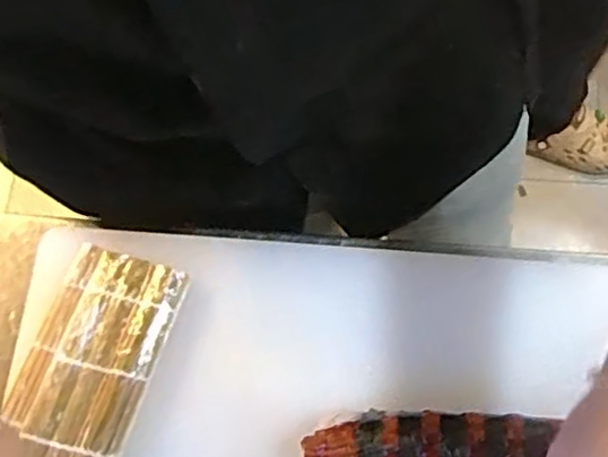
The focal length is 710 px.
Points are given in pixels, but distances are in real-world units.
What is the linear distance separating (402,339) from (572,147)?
3.349 feet

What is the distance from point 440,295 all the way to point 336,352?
0.078 m

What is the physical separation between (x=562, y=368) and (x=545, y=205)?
1042mm

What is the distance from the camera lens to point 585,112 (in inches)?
51.69

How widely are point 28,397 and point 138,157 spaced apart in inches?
6.20

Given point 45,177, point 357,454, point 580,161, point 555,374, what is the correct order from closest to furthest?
point 357,454
point 555,374
point 45,177
point 580,161

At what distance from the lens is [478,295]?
1.504 ft

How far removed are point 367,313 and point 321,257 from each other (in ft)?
0.165

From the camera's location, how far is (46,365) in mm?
461

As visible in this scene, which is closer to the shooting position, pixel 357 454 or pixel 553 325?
pixel 357 454

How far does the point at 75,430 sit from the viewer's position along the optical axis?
0.439m

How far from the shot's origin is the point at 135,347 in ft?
1.494

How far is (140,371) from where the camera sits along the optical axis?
45.1 cm

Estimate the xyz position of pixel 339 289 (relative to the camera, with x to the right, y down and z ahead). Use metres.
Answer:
(0.025, 0.041, 0.472)

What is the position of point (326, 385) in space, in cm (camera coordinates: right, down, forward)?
(1.6, 10.0, 44.9)

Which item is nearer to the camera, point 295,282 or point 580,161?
point 295,282

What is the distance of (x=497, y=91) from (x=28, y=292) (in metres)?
0.337

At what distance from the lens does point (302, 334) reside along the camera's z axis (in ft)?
1.523

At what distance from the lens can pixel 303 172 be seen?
474mm

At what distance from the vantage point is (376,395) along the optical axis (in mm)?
442

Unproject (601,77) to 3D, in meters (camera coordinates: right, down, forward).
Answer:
(0.609, -0.308, 1.394)

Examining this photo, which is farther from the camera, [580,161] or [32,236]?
[580,161]

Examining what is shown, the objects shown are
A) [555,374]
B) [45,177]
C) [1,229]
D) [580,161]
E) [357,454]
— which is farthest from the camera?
[580,161]
